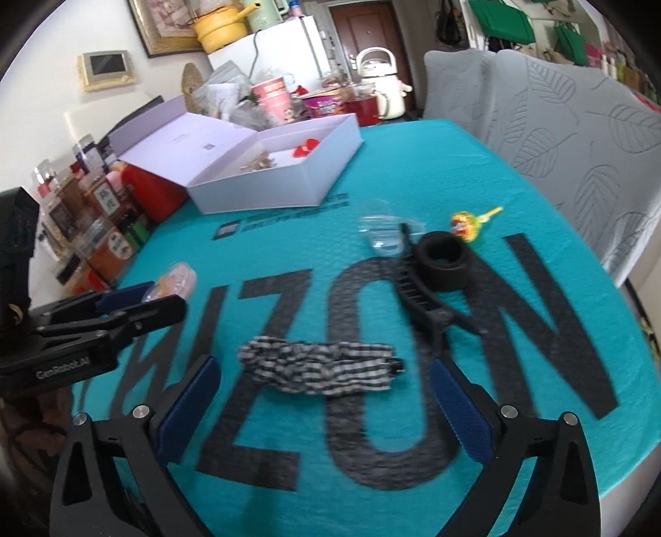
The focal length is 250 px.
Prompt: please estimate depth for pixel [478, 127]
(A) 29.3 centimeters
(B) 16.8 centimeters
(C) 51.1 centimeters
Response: C

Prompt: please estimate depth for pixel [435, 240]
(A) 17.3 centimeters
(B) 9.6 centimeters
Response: A

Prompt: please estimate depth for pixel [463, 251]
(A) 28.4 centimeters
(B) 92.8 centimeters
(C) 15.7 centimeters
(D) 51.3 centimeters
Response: C

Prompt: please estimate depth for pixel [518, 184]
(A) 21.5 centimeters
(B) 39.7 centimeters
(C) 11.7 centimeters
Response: A

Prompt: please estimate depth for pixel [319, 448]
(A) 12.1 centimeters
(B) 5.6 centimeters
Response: A

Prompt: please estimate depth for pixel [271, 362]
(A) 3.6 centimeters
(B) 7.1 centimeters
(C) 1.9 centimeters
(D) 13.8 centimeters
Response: D

